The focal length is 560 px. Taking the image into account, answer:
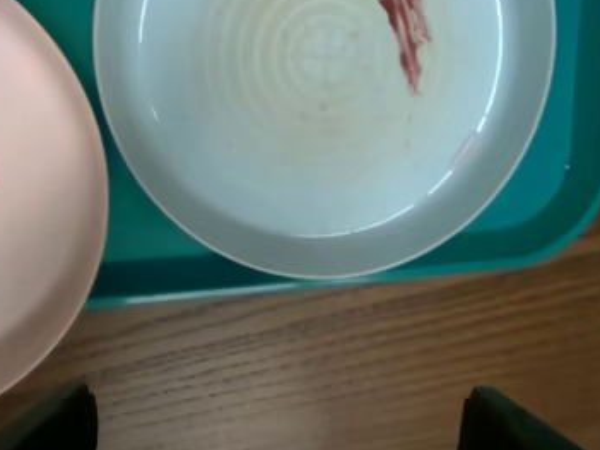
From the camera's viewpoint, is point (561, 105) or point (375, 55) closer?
point (375, 55)

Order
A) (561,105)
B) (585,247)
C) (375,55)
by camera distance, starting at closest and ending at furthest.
1. (375,55)
2. (561,105)
3. (585,247)

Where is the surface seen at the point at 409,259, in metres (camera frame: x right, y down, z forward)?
(0.048, 0.015, 0.246)

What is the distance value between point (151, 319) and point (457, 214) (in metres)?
0.148

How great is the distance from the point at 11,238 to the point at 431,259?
0.183m

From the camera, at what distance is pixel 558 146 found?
0.879 feet

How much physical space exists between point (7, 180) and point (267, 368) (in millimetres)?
147

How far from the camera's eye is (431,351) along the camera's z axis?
0.953 feet

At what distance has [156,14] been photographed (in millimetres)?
216

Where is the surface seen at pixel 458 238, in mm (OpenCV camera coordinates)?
(76, 7, 269)

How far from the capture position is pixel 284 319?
0.271 meters

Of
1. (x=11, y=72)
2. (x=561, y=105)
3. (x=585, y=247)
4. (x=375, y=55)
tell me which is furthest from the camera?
(x=585, y=247)

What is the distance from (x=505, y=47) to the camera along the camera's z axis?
0.810 feet

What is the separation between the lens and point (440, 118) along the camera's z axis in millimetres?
251

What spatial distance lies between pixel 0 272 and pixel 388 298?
0.580 feet

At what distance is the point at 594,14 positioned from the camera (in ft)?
0.820

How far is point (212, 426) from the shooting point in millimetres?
279

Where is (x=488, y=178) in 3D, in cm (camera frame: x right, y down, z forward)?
(8.3, -2.1, 24.9)

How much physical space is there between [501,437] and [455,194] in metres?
0.184

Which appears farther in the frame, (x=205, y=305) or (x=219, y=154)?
(x=205, y=305)

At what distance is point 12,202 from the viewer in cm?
21.9

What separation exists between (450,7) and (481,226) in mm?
103
